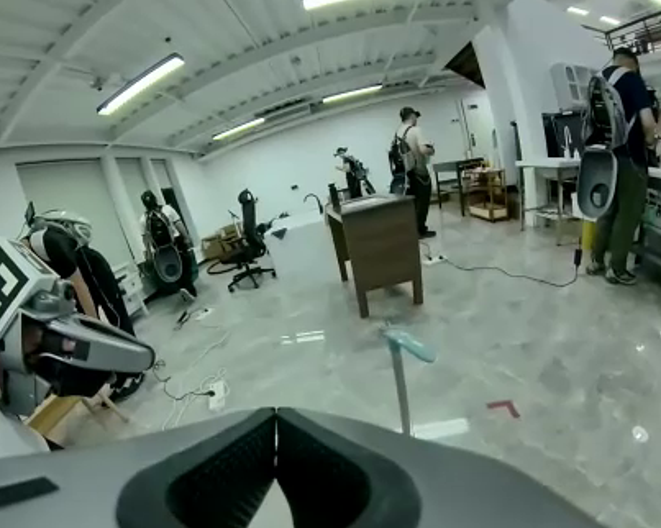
Question: What's the distance to the handle located at (x=402, y=394) from the camera position in cm? Just the number.
Answer: 44.9

Question: Depth order question: does point (x=87, y=335) come after point (x=325, y=371) going away from the camera? (yes/no)
Answer: No.

Question: how about point (x=156, y=68), is it farther than 74 centimeters from the camera
(yes/no)
Answer: Yes.

Question: Guess how far point (x=258, y=287) is from the lens. Use cm. Just the number.
Answer: 272.6

Question: Report the depth value at point (x=82, y=438). Use cm. Just the number.
Answer: 82.8

Question: Determine whether point (x=251, y=386) is positioned at a distance of less than 100 centimeters from the camera. (yes/no)
Answer: No.

Question: Find the distance between point (x=100, y=428) and the camera. Use cm. Just the number.
Answer: 92.4

Question: how far is point (x=325, y=371) from the handle located at (x=402, y=394) in real life
Use cm. Just the number.
Answer: 92.3

